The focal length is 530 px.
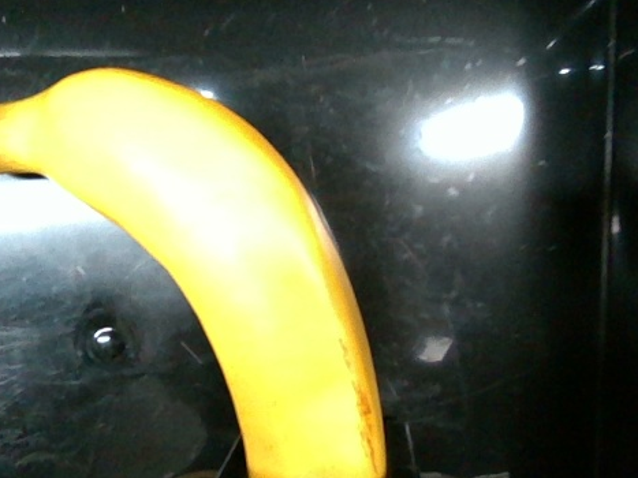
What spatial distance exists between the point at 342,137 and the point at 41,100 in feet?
0.246

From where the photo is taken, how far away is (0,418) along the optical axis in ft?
0.532

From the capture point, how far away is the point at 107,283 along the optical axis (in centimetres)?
15.8

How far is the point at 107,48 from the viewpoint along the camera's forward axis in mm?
155

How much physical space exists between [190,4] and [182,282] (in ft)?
0.268

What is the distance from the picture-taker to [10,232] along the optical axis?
0.522 ft

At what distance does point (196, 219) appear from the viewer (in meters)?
0.115

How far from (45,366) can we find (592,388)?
0.164 metres

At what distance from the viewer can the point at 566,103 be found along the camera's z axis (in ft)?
0.490

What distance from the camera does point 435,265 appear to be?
15.3 centimetres

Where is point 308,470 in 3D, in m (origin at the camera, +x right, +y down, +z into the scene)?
(-0.002, 0.052, 0.116)

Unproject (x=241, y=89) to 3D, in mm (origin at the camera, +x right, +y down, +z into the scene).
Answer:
(-22, -42, 154)

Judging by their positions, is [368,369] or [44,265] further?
[44,265]

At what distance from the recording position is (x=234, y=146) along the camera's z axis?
119 millimetres

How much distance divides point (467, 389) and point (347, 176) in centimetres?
7.3

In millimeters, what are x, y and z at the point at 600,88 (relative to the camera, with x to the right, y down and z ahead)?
(81, -44, 149)

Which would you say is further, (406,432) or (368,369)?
(406,432)

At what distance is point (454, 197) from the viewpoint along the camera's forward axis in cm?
15.2

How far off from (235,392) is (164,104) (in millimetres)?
67

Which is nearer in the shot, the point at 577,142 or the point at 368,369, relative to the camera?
the point at 368,369

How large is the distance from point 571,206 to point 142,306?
0.129 meters
